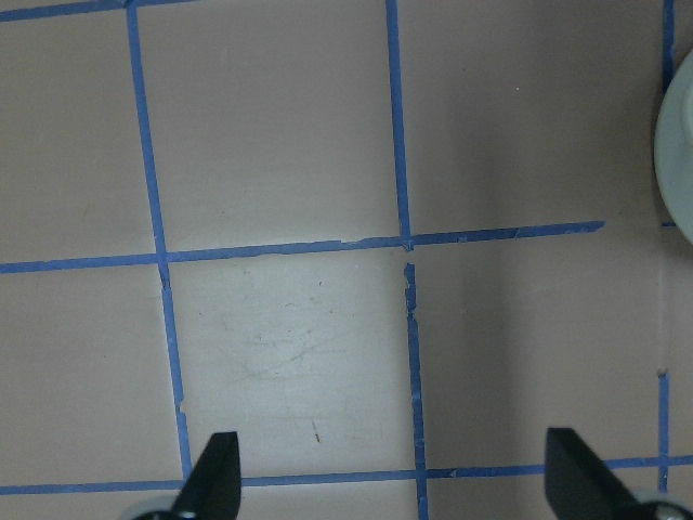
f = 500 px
Quick check: how far is the surface at 540,374 from the surface at 586,41? Answer: 30.9cm
Can you estimate how far the surface at 609,399 is from the surface at 500,60? Answer: 33.9cm
Please verify whether the lens is less than 70cm from the surface at 200,59. Answer: yes
From this vantage point, how far off is the surface at 146,313? Answer: 49.8cm
How far back from the lens is the surface at 540,374? Answer: 48.9cm
